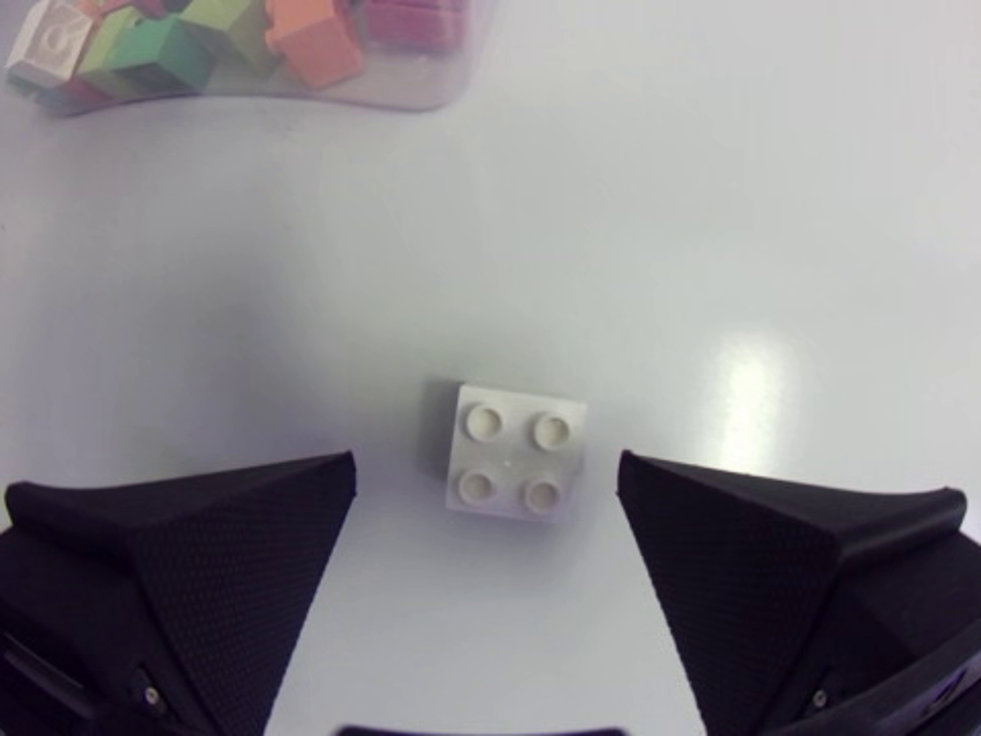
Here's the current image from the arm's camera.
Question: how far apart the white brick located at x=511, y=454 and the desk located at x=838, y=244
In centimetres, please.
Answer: 13.4 centimetres

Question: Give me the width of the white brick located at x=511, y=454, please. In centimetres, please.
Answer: 3.3 centimetres

